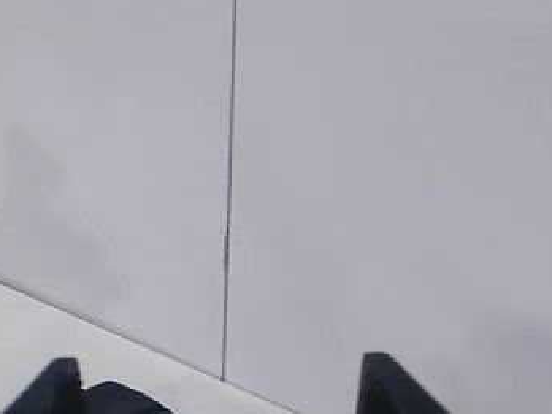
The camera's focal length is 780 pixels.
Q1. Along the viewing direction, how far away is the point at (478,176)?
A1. Around 59 centimetres.

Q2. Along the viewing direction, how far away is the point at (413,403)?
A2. Around 10 centimetres.

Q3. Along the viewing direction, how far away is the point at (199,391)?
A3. Around 86 centimetres.

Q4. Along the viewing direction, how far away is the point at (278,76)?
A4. Around 62 centimetres.

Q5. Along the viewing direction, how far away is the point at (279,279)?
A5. Around 74 centimetres.

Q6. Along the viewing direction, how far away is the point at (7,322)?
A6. Around 94 centimetres.

